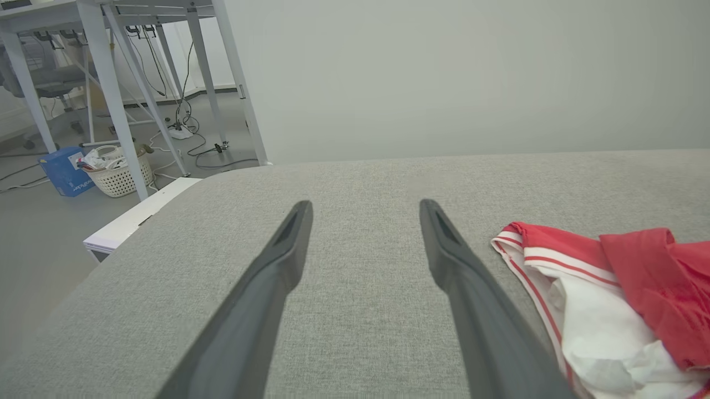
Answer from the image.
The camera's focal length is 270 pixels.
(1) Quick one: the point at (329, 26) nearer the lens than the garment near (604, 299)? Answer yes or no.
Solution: no
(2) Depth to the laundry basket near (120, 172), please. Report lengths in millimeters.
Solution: It's 1158 millimeters away.
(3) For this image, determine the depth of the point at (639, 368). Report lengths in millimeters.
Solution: Roughly 133 millimeters.
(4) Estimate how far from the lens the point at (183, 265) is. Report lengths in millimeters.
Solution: That's 285 millimeters.
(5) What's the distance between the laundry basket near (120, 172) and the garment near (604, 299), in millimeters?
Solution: About 1561 millimeters, straight-line.
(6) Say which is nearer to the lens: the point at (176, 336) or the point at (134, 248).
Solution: The point at (176, 336) is closest.
